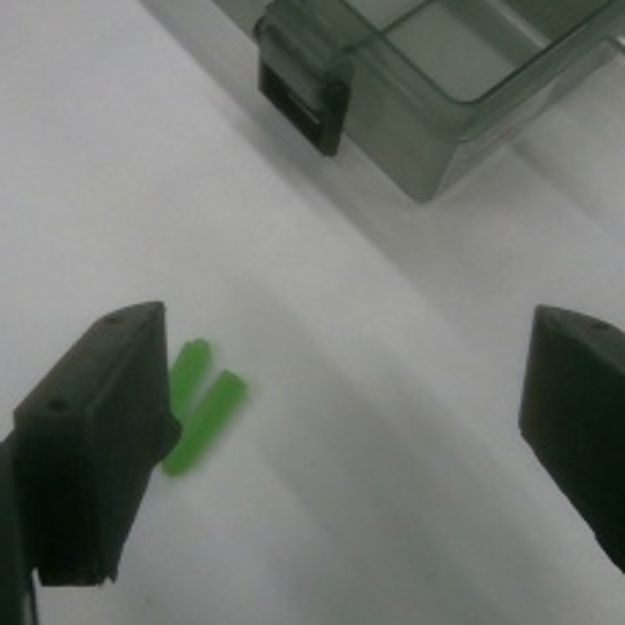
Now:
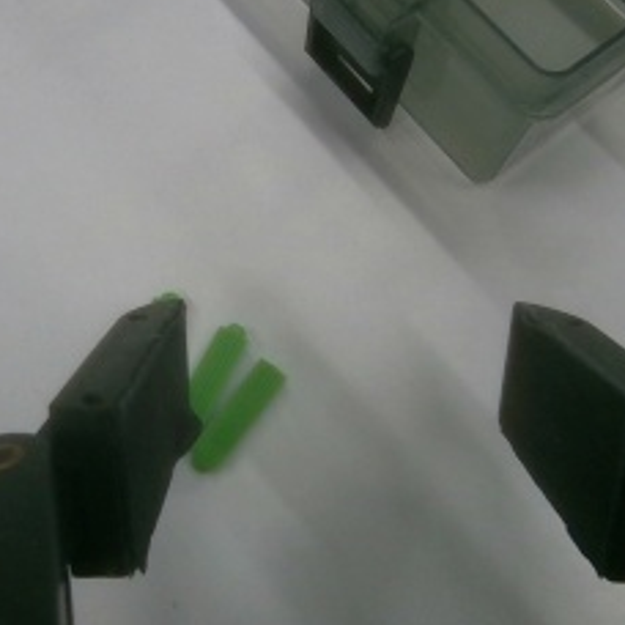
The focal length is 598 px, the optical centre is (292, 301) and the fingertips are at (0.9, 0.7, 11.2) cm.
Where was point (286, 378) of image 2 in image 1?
[250, 388]
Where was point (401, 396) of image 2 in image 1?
[360, 402]
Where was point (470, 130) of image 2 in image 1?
[406, 155]
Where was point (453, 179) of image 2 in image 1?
[398, 201]
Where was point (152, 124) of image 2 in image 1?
[121, 159]
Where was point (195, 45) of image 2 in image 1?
[160, 87]
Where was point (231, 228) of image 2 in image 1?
[195, 251]
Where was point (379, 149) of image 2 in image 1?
[329, 175]
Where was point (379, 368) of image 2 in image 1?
[342, 376]
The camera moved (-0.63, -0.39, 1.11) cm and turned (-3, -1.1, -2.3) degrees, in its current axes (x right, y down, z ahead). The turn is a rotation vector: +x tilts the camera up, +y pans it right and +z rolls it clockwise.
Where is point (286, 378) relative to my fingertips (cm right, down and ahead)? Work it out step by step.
Match in image 1: (250, 388)
Lens distortion: small
Without the rotation = (250, 388) rotated by (3, 1.1, 2.3) degrees = (259, 355)
Parallax in x = 259 − 286 = -27 px
Pixels from centre = 259 − 292 = -33 px
Depth = (focal length × move right − pixels from centre × move ahead) / parallax = (598 × (-0.63) − (-33) × 1.11) / (-27) = (-376.74 − (-36.63)) / (-27) = -340.11 / (-27) = 12.6 cm
Right of the camera = (x − centre x) × depth / focal length = (286 − 292) × 12.6 / 598 = -0.1 cm
Down from the camera = (y − centre y) × depth / focal length = (378 − 301) × 12.6 / 598 = 1.6 cm
Offset = (right, down, depth) − fingertips = (-0.1, 1.6, 12.6) − (0.9, 0.7, 11.2) = (-1.0, 0.9, 1.4) cm
Would closing now pinch that exact spot? maybe
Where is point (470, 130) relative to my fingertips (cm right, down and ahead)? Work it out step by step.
Match in image 1: (406, 155)
Lens distortion: small
Without the rotation = (406, 155) rotated by (3, 1.1, 2.3) degrees = (426, 126)
Parallax in x = 426 − 470 = -44 px
Pixels from centre = 426 − 292 = 134 px
Depth = (focal length × move right − pixels from centre × move ahead) / parallax = (598 × (-0.63) − 134 × 1.11) / (-44) = (-376.74 − 148.74) / (-44) = -525.48 / (-44) = 11.9 cm
Right of the camera = (x − centre x) × depth / focal length = (470 − 292) × 11.9 / 598 = 3.5 cm
Down from the camera = (y − centre y) × depth / focal length = (130 − 301) × 11.9 / 598 = -3.4 cm
Offset = (right, down, depth) − fingertips = (3.5, -3.4, 11.9) − (0.9, 0.7, 11.2) = (2.6, -4.1, 0.7) cm
Would closing now pinch that exact spot? no
